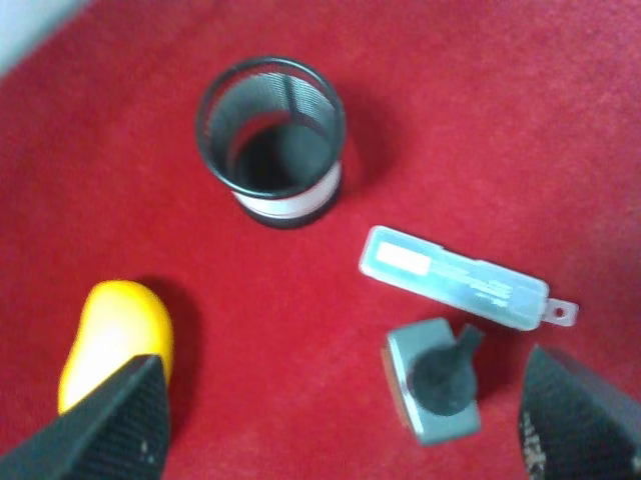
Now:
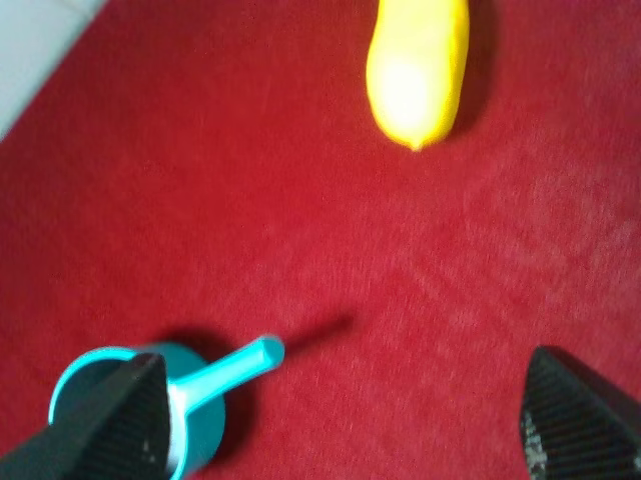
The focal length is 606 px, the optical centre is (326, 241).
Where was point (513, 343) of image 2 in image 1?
out of view
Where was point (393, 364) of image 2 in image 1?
out of view
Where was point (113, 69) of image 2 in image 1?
out of view
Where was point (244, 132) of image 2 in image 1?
out of view
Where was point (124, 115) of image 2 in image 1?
out of view
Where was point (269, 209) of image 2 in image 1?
out of view
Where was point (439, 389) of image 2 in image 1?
out of view
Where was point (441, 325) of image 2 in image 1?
out of view
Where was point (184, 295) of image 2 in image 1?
out of view
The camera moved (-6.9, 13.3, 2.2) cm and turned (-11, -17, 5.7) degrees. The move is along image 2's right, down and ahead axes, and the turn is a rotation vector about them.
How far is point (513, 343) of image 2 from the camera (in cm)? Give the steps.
Same point in image 1: out of view, so can't triangulate
Depth by eye ~ 31.1 cm
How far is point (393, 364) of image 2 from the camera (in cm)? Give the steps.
Same point in image 1: out of view, so can't triangulate
Depth by eye ~ 32.8 cm
